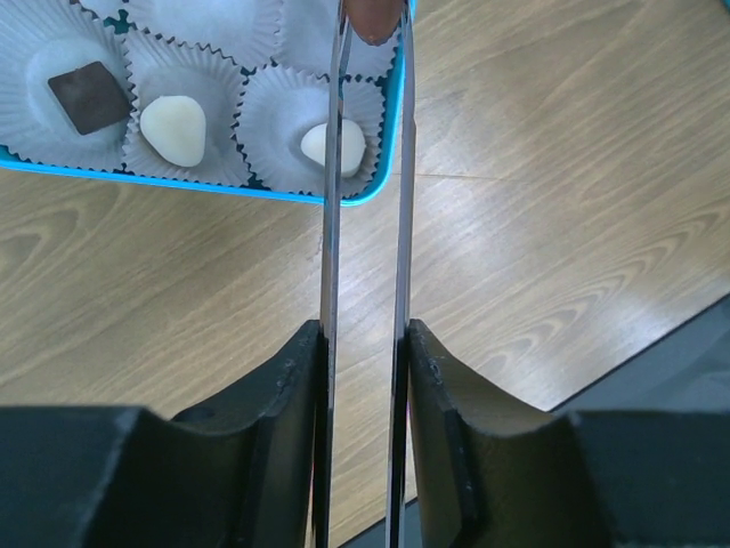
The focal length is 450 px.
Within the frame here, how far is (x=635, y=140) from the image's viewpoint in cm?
31.3

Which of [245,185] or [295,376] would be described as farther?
[245,185]

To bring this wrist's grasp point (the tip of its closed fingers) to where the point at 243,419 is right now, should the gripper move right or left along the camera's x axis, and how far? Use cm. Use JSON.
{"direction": "left", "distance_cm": 1.8}

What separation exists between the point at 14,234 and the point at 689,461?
30.0 centimetres

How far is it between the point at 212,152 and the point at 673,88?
1.026 ft

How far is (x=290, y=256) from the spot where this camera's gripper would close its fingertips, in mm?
139

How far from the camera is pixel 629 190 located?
32.3cm

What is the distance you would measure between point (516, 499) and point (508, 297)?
28.2 centimetres

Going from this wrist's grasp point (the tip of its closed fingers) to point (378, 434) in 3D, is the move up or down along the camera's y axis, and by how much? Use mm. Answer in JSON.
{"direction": "down", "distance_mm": 97}

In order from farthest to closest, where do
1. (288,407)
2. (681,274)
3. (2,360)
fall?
(681,274) → (2,360) → (288,407)

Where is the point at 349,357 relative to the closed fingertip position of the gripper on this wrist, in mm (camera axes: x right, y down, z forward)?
(-11, 37, 155)

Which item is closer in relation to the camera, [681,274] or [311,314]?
[311,314]

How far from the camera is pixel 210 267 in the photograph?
0.267m

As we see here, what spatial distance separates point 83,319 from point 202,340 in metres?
0.067

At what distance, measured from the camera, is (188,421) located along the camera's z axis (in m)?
0.069

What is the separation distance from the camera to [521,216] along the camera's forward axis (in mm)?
307

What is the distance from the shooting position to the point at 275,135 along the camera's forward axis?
24.7 cm

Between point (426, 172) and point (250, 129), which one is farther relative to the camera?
point (426, 172)

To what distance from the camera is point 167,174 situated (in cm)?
22.5

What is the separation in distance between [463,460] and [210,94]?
22.8 cm

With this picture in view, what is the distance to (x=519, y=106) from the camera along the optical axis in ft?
0.940

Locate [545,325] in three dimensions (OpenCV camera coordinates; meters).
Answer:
(0.134, 0.037, 0.337)

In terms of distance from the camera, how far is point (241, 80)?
9.12 inches

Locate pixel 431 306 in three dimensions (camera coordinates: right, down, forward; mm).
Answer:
(43, 20, 309)

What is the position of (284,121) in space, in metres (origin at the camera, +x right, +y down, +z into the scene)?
(-0.047, -0.087, 0.247)

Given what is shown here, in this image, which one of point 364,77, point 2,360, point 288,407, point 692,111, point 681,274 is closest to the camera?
point 288,407

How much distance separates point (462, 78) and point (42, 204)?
0.251 metres
